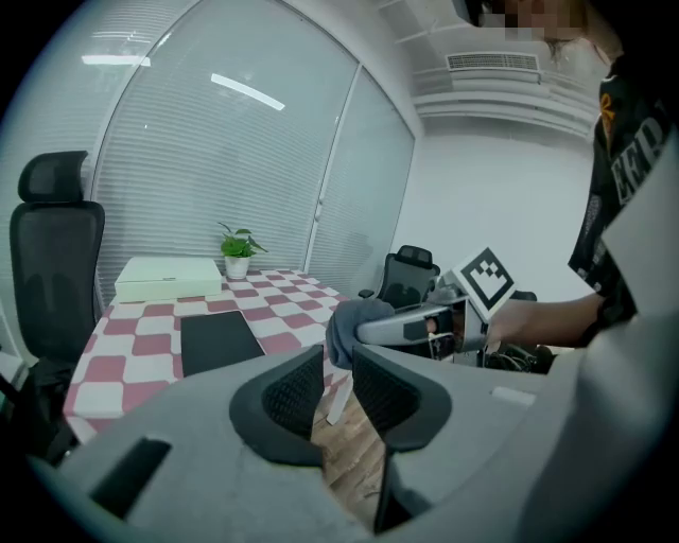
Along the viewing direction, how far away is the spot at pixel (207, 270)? Roughly 44.3 centimetres from the viewpoint.
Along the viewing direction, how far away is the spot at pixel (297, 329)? Roughly 39.5 centimetres from the viewpoint.
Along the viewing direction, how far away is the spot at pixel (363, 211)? Roughly 122.0 centimetres from the viewpoint.
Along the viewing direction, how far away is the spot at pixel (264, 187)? Roughly 67.7 centimetres from the viewpoint.
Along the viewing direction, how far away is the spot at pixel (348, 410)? Roughly 81.2 centimetres from the viewpoint.
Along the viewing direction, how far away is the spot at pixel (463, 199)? Roughly 131.6 centimetres from the viewpoint.
